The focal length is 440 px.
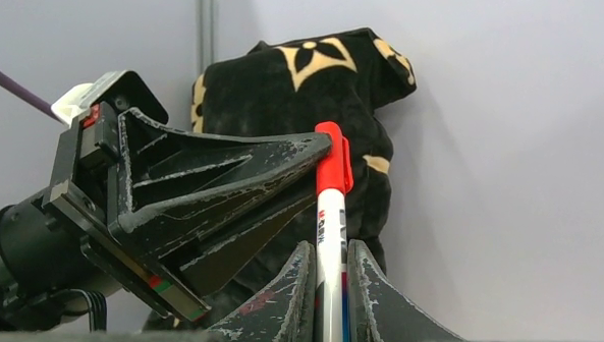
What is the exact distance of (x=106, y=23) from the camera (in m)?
0.729

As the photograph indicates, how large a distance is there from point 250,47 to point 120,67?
0.870 feet

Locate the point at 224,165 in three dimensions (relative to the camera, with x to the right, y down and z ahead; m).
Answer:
(-0.032, -0.002, 0.190)

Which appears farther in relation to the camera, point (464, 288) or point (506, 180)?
point (464, 288)

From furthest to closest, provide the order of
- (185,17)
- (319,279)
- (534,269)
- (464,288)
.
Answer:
(185,17), (464,288), (534,269), (319,279)

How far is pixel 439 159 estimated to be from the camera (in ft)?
2.450

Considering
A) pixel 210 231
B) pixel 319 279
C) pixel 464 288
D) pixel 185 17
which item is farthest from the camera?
pixel 185 17

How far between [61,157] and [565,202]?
683 mm

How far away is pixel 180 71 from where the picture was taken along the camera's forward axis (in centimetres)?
86.8

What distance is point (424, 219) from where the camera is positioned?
0.775 meters

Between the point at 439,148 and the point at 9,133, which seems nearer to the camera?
the point at 9,133

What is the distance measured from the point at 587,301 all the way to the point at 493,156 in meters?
0.274

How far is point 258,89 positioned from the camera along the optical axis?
691mm

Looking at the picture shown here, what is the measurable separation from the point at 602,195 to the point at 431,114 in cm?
29.5

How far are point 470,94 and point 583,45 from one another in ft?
0.575

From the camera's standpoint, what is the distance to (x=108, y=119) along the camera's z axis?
22.3cm

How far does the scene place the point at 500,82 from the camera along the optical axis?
679mm

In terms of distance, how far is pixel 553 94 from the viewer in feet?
2.096

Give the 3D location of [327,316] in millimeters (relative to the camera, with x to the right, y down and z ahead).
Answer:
(7, 40, 119)

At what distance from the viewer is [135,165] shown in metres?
0.206

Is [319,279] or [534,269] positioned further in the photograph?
[534,269]

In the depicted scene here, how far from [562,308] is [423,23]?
0.524 m

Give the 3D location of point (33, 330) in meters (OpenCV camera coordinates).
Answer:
(-0.114, 0.068, 0.196)
